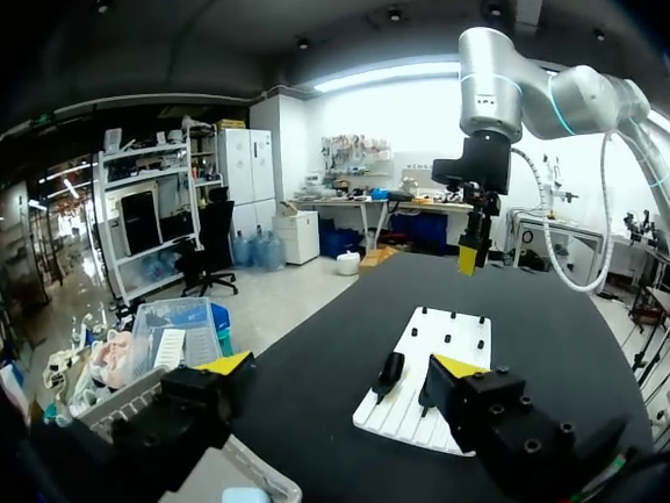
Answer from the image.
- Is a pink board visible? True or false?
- False
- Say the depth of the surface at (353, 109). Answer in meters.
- Looks like 3.27 meters.
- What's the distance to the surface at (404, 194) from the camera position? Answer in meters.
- It's about 2.67 meters away.
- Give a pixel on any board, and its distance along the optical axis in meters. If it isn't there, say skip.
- (422, 363), 0.32 meters
